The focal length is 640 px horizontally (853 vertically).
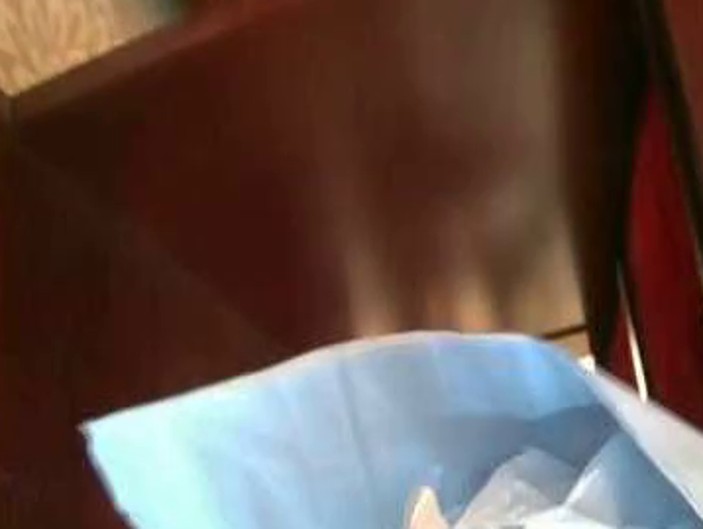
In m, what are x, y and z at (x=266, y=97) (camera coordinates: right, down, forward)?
(-0.083, -0.121, 0.644)

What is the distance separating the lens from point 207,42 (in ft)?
1.95

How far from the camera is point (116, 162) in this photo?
68.3 centimetres

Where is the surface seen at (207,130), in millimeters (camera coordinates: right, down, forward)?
(-146, -100, 667)

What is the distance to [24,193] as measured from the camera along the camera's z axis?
0.64m

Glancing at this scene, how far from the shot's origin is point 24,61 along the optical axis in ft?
2.56

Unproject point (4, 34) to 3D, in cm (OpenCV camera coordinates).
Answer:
(-39.6, -19.5, 76.6)

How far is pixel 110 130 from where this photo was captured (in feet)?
2.14

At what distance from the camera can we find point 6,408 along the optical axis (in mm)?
568

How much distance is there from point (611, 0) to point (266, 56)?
0.32m

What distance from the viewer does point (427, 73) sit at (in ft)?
2.11

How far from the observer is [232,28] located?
1.928 feet

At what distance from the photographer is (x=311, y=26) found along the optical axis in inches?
23.19

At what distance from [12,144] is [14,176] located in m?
0.02
